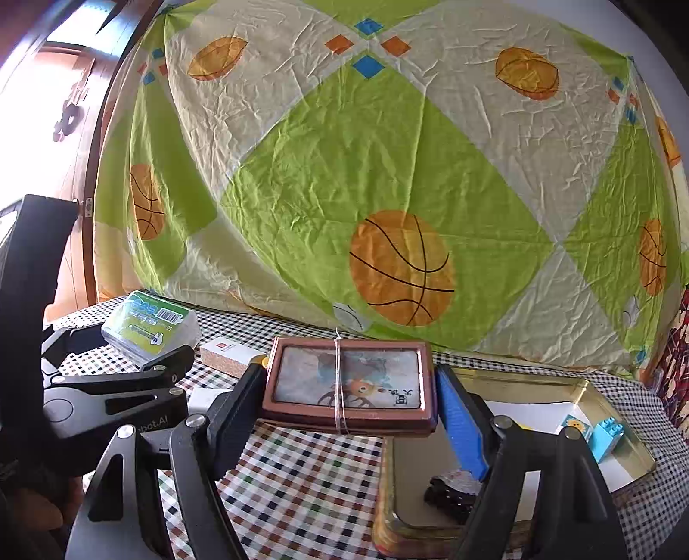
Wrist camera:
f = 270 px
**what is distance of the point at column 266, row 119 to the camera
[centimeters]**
About 33.1 cm.

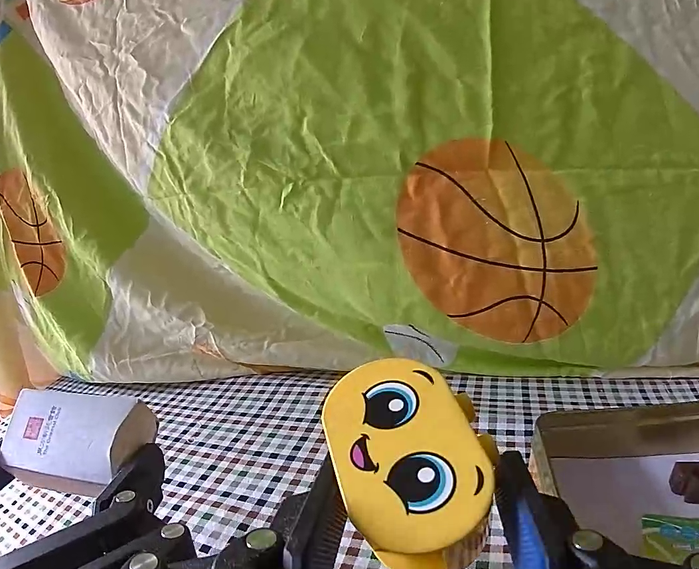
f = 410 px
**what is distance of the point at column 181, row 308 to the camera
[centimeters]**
About 38.6 cm.

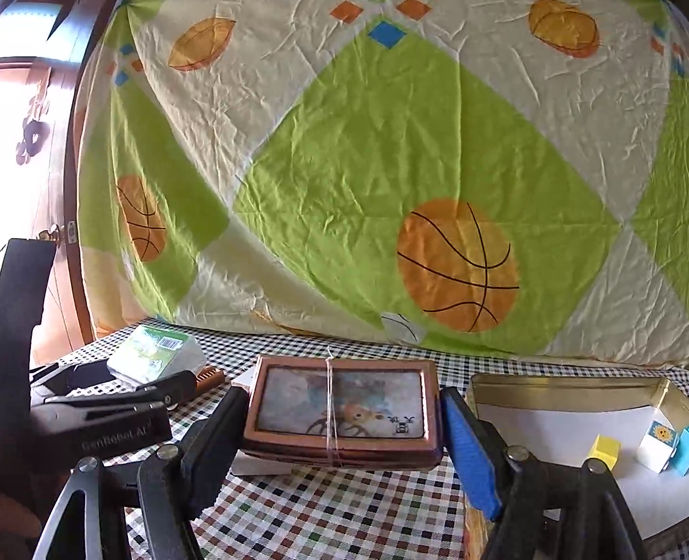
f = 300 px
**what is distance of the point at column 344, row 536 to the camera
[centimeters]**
About 14.1 cm.

